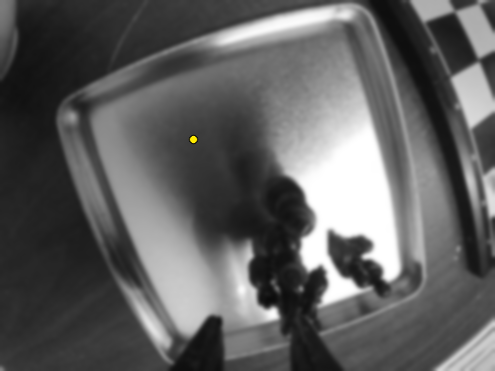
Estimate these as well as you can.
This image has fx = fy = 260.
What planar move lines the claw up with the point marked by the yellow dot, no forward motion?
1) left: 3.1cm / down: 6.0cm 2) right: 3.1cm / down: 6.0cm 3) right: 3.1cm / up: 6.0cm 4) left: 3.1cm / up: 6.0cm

4

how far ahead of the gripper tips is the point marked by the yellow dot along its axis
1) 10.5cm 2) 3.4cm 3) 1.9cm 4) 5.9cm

4

